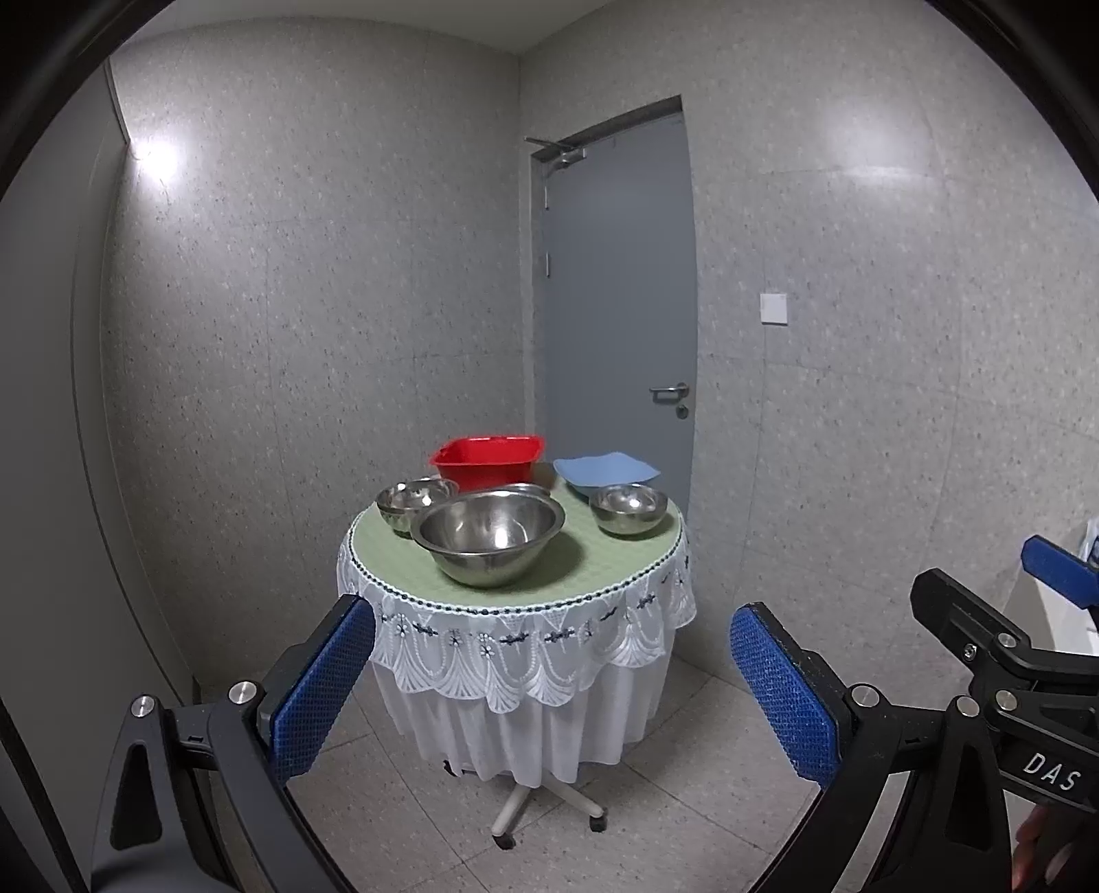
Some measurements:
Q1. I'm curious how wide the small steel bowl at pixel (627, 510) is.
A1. 12.9 centimeters

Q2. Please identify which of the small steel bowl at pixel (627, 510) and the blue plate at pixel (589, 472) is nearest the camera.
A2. the small steel bowl

